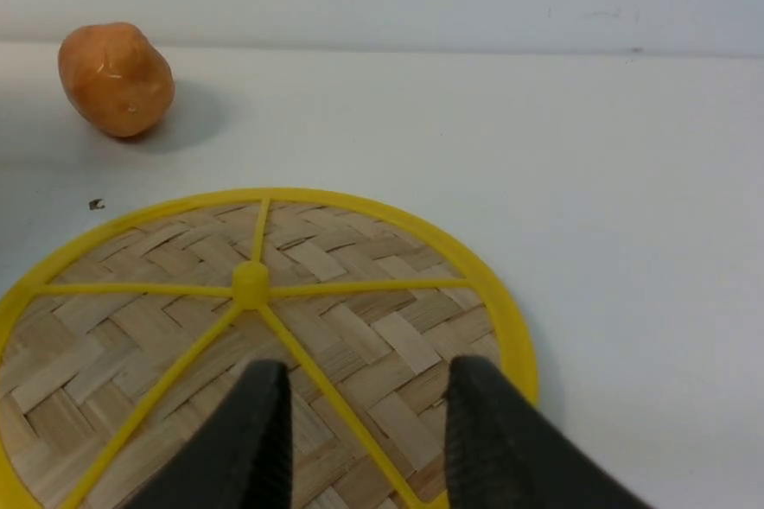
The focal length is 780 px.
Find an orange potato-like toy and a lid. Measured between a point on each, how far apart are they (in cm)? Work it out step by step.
Orange potato-like toy: at (117, 78), depth: about 43.2 cm
Lid: at (165, 319), depth: about 31.4 cm
Gap in the image plane: about 12.8 cm
Depth gap = 43.2 - 31.4 = 11.8 cm
Total distance = sqrt(gap in the image plane^2 + depth gap^2) = sqrt(12.8^2 + 11.8^2) = 17.4 cm
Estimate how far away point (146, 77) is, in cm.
44.0
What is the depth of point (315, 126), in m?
0.48
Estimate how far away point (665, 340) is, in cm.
33.0
